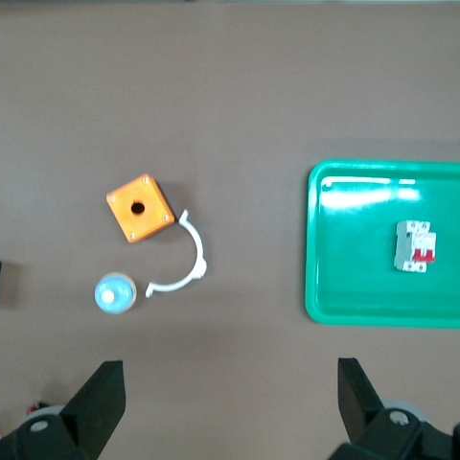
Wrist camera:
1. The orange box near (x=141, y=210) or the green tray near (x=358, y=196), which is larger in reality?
green tray
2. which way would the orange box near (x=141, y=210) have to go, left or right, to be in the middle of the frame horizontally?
right
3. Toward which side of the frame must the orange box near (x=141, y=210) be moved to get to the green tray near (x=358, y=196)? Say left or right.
right
